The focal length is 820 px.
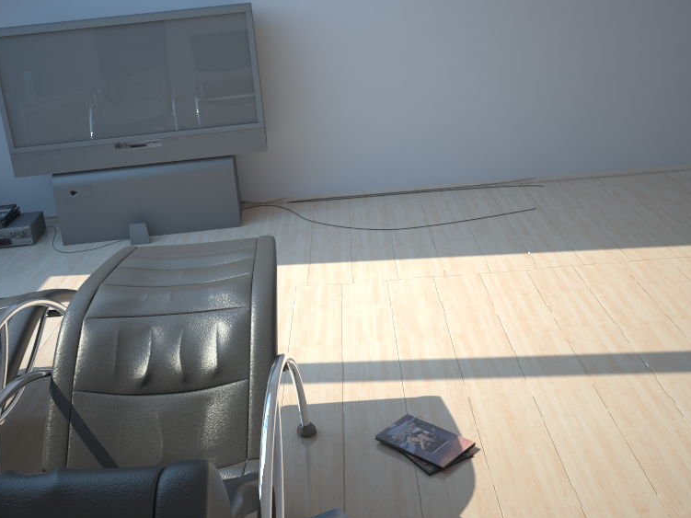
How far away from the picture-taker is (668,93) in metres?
5.72

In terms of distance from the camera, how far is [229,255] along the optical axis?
303 centimetres

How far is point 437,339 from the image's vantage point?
378 cm

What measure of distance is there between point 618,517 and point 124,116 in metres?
3.92

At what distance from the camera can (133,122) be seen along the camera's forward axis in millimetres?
5278

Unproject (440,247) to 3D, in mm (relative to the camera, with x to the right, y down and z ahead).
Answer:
(560, -67, 4865)

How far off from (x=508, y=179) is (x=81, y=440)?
417 cm

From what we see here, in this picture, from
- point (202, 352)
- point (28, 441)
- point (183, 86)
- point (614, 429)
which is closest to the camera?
point (202, 352)

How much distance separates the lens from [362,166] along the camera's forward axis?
589cm

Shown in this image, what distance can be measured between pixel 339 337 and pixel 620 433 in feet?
4.49

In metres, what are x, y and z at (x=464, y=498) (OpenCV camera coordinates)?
(0.39, 0.78, 2.72)

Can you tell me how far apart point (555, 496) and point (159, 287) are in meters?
1.49

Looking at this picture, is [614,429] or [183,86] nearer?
[614,429]

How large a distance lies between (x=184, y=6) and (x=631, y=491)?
4219mm

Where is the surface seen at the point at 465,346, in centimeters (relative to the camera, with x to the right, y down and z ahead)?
(53, 39, 370)

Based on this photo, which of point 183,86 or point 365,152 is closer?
point 183,86

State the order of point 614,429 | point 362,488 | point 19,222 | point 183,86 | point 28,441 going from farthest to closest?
point 19,222
point 183,86
point 28,441
point 614,429
point 362,488

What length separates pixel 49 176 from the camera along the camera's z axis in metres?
5.89

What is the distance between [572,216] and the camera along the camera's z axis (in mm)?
5196

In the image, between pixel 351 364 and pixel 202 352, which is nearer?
pixel 202 352

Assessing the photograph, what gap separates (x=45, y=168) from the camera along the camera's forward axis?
532cm

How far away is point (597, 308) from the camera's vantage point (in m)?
3.95

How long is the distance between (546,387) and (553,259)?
140 centimetres
